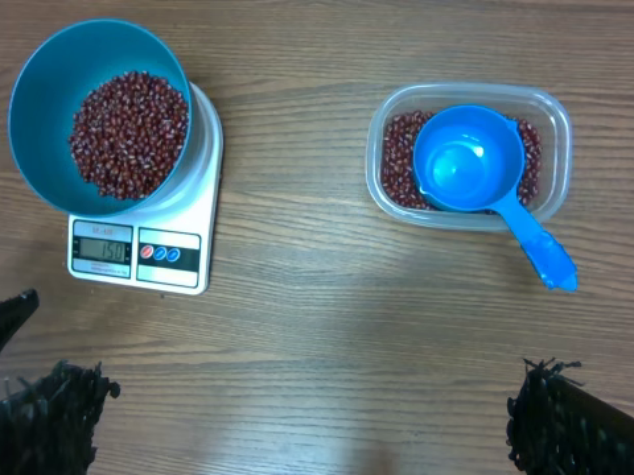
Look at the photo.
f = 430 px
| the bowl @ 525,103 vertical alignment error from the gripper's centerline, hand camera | up by 2.4 cm |
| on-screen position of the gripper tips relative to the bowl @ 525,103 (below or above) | below |
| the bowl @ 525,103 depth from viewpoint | 35.3 cm |
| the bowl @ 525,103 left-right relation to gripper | right |
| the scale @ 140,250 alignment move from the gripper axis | left by 17.7 cm, down by 12.4 cm |
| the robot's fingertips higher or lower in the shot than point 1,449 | higher |
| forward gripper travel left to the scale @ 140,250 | 31.7 cm |
